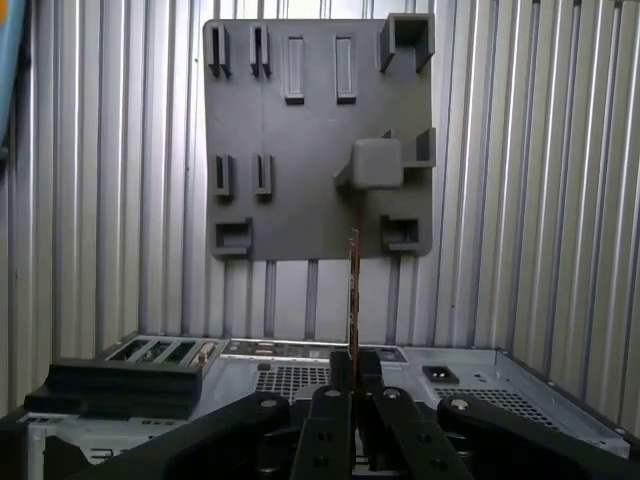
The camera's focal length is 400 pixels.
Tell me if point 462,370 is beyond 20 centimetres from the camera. yes
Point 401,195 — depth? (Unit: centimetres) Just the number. 36
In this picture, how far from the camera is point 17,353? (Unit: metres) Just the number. 0.36
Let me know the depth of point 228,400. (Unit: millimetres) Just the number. 251
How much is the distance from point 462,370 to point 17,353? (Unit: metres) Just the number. 0.41
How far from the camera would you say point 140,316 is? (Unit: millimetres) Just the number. 365
